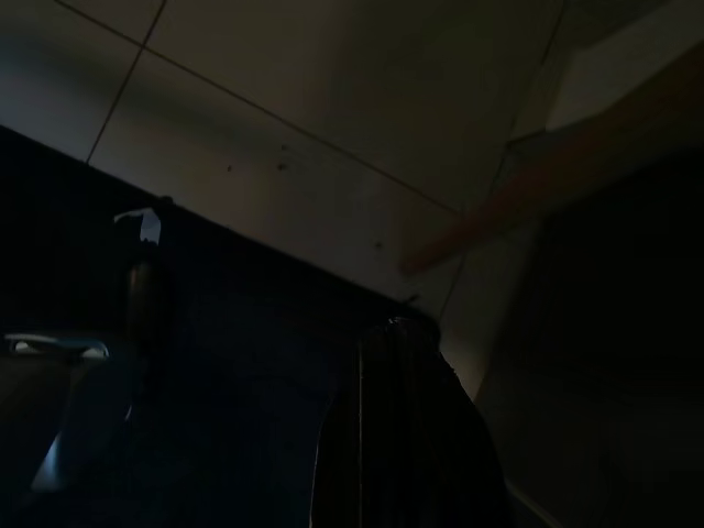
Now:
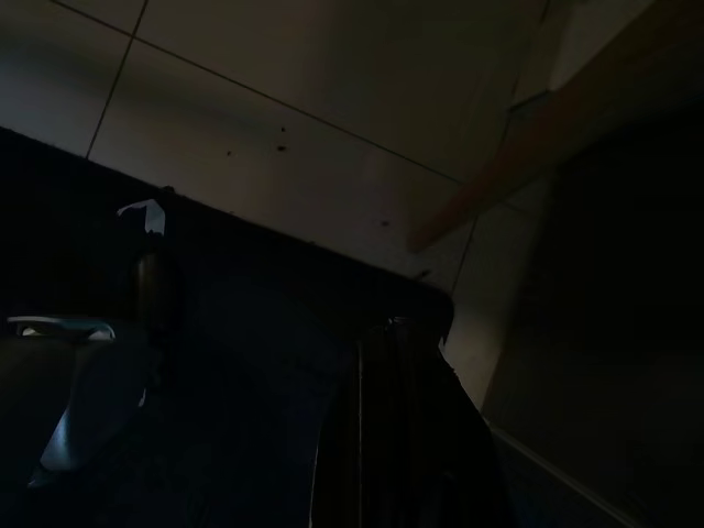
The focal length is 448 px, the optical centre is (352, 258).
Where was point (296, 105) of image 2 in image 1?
[299, 125]
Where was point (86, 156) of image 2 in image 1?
[86, 161]
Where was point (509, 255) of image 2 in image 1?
[497, 285]
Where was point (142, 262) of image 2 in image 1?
[135, 270]
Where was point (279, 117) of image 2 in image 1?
[282, 135]
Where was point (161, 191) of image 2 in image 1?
[159, 201]
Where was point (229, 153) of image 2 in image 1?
[229, 168]
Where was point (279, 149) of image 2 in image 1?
[280, 167]
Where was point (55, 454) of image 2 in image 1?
[44, 476]
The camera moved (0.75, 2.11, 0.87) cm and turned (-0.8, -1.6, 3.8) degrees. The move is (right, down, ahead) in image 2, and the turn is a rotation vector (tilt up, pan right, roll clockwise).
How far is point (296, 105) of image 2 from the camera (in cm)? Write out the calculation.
Same point in image 1: (299, 125)
Lens distortion: small
Without the rotation = (299, 125) rotated by (0.8, 1.6, -3.8) degrees = (303, 122)
Parallax in y = 122 - 105 = 17 px
Pixels from centre = 122 - 258 = -136 px
Depth = (focal length × move down - pixels from centre × move ahead) / parallax = (448 × 2.11 - (-136) × 0.87) / 17 = (945.28 - (-118.32)) / 17 = 1063.6 / 17 = 62.6 cm
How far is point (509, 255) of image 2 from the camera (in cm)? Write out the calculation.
Same point in image 1: (497, 285)
Lens distortion: small
Without the rotation = (497, 285) rotated by (0.8, 1.6, -3.8) degrees = (512, 269)
Parallax in y = 269 - 255 = 14 px
Pixels from centre = 269 - 258 = 11 px
Depth = (focal length × move down - pixels from centre × move ahead) / parallax = (448 × 2.11 - 11 × 0.87) / 14 = (945.28 - 9.57) / 14 = 935.71 / 14 = 66.8 cm
